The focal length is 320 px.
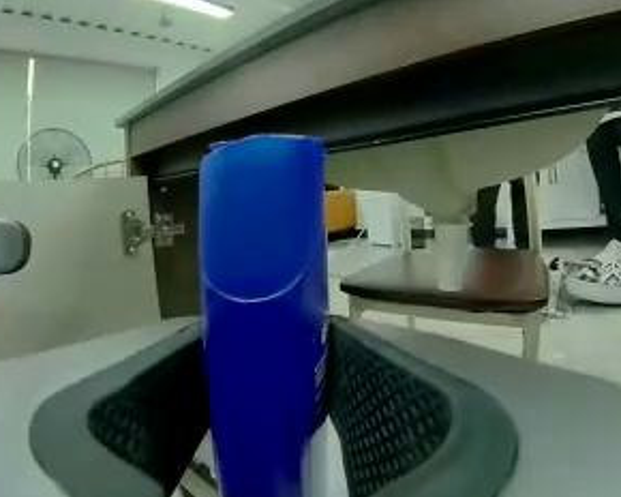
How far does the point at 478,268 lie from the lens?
635 mm

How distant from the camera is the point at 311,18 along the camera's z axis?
0.180m

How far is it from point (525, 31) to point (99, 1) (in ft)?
13.736

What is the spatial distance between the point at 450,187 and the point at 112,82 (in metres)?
4.713

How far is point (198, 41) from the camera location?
3894mm

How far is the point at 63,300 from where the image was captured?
1.105 ft

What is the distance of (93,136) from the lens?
3448mm

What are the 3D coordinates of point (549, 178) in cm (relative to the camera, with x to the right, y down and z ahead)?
(161.6, -38.4, 189.7)

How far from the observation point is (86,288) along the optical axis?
356 mm

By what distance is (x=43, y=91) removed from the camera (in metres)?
2.836

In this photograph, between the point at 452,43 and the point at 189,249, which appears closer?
the point at 452,43

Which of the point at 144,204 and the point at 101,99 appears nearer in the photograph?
the point at 144,204

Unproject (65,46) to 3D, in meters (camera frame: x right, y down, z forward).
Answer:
(-3.052, -2.349, 2.764)

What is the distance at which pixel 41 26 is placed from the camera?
2452 mm

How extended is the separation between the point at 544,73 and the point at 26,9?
14.908 ft

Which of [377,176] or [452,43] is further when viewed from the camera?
[377,176]

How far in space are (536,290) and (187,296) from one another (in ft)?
1.794
